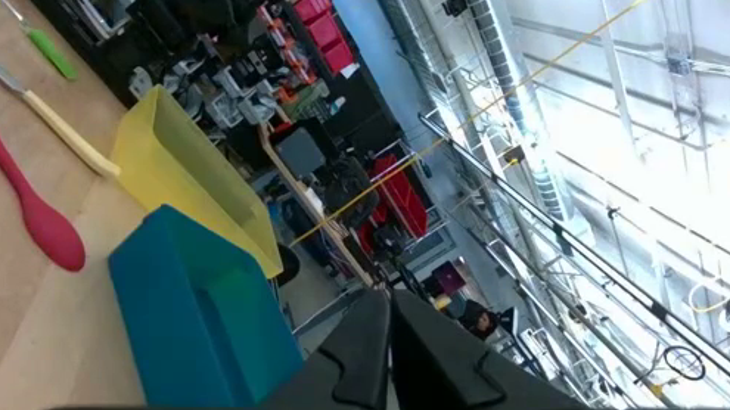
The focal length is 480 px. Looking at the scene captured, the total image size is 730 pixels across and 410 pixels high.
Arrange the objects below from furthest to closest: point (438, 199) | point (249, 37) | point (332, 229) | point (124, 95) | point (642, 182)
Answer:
point (438, 199) → point (642, 182) → point (332, 229) → point (124, 95) → point (249, 37)

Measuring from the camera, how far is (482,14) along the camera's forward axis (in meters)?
3.89

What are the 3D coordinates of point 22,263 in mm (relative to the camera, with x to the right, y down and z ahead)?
(-236, 40, 312)

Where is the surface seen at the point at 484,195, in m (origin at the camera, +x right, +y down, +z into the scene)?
(1.191, -0.090, 4.888)

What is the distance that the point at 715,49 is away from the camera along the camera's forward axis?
2602mm

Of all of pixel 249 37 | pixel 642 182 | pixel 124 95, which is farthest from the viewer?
pixel 642 182

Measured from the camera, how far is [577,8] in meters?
3.24

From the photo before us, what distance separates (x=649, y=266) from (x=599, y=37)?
2131 millimetres

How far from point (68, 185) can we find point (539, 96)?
4.41 meters

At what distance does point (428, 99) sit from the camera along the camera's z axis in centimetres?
480.1

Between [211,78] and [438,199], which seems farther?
[438,199]

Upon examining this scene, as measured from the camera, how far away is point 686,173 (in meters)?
3.31

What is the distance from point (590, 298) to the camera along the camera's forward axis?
4736mm

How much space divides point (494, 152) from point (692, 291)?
1994 millimetres

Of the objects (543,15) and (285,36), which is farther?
(543,15)

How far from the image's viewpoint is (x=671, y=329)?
3777mm

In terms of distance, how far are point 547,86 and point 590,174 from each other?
0.84 m

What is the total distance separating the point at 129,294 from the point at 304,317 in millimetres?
3016

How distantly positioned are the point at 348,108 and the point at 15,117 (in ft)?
13.19

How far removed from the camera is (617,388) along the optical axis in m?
4.53

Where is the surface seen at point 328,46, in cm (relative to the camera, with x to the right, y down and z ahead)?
(-17.4, -72.4, 221.3)

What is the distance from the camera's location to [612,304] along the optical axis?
458.9 cm

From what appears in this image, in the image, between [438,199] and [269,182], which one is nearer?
[269,182]
